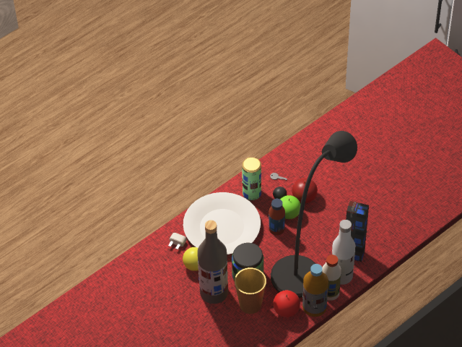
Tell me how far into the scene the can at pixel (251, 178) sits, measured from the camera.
13.1 ft.
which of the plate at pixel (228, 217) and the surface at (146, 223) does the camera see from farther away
The surface at (146, 223).
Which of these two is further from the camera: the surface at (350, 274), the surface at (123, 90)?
The surface at (123, 90).
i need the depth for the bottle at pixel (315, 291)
12.2 ft.
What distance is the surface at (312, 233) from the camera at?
13.1 ft.
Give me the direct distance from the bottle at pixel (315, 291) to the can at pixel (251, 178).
1.4 ft.
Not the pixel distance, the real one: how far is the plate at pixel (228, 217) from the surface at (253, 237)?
0.3 ft.
